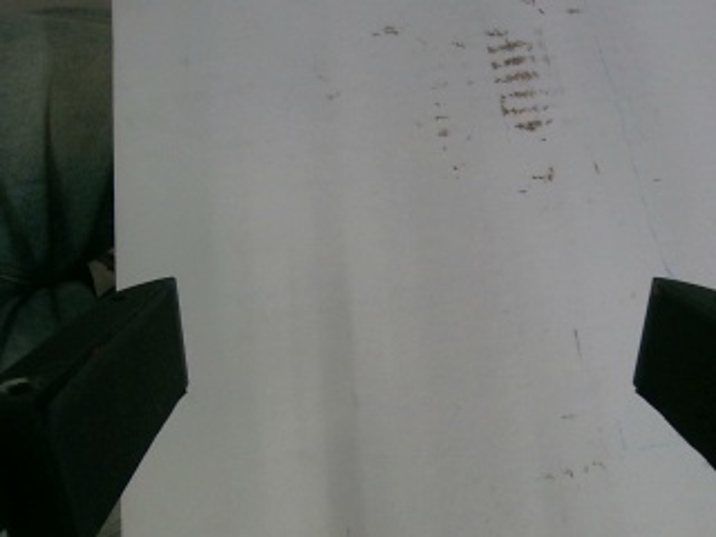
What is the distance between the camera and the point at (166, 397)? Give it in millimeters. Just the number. 88
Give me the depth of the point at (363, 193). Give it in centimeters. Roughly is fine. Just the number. 27
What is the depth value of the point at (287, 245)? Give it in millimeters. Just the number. 256
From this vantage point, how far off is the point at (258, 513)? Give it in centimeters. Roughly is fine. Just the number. 22
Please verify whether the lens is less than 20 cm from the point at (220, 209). No.
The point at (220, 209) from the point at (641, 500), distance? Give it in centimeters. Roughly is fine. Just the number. 26
